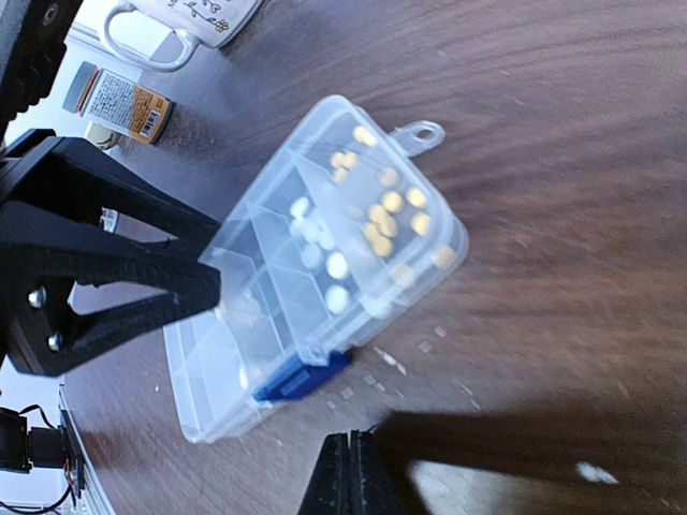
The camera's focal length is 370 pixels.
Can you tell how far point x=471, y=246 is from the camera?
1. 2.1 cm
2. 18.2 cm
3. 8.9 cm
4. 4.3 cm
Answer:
3. 8.9 cm
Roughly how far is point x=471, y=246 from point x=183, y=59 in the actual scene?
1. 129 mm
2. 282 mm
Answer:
2. 282 mm
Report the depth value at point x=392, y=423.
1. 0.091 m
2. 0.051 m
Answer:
1. 0.091 m
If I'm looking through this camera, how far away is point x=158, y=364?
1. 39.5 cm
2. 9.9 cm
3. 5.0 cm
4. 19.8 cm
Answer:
4. 19.8 cm
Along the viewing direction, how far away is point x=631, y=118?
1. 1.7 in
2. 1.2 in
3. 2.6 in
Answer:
3. 2.6 in
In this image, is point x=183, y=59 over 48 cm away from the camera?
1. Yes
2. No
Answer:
2. No
